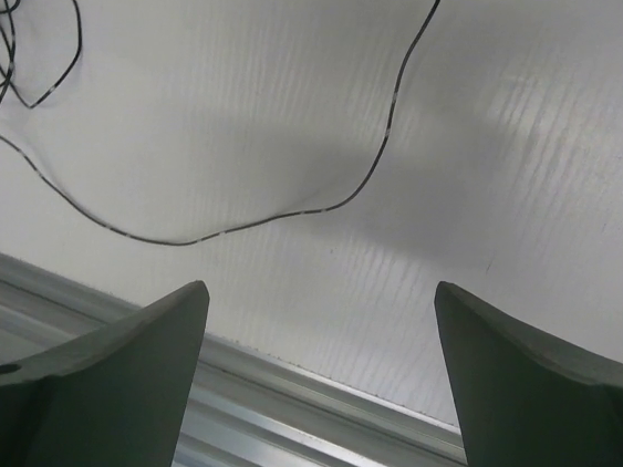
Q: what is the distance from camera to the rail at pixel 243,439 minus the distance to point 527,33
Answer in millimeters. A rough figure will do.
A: 98
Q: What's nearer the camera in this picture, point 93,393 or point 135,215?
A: point 93,393
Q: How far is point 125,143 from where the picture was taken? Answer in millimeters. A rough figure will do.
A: 222
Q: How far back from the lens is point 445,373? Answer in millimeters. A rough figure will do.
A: 210
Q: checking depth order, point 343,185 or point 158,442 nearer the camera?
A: point 158,442
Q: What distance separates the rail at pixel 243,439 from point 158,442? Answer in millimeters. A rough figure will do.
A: 169
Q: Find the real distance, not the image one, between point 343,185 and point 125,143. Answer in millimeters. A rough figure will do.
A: 115
